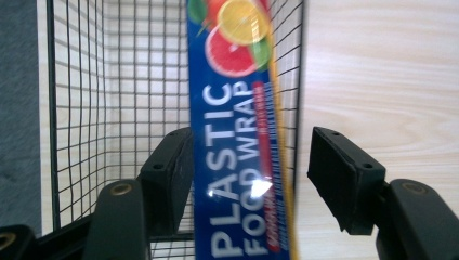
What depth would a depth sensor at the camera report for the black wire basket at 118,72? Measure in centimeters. 20.6 centimetres
